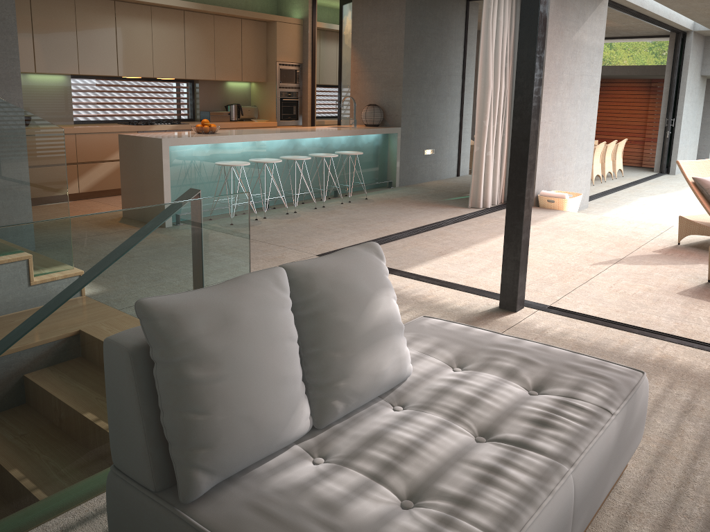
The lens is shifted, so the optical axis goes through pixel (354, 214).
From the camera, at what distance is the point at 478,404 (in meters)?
1.96

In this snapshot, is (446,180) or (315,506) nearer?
(315,506)

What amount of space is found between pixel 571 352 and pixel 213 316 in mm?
1504

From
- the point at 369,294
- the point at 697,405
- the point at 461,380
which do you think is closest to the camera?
the point at 369,294

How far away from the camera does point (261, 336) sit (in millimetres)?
1613

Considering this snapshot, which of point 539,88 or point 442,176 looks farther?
point 442,176

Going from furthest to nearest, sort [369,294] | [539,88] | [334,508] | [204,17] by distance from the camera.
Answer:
1. [204,17]
2. [539,88]
3. [369,294]
4. [334,508]

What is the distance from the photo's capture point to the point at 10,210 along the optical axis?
12.4 feet

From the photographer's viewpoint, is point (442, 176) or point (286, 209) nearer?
point (286, 209)

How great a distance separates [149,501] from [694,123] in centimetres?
1672

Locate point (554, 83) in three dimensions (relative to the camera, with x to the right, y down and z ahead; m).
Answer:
(2.60, -1.71, 8.00)

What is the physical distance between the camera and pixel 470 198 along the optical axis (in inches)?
301

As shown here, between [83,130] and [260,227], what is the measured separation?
113 inches

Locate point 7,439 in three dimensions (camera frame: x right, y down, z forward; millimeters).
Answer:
(-1040, 674, 1833)

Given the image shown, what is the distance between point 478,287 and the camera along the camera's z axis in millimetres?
4556

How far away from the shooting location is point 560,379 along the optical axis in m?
2.15

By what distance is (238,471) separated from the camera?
1576mm

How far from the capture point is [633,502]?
2130 millimetres

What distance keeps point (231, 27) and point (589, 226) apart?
592 cm

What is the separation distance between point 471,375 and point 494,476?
0.61 metres

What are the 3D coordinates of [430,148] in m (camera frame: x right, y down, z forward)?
(1.23, -1.07, 9.92)

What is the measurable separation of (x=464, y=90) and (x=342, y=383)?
9.21 meters

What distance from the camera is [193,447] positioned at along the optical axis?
4.79ft
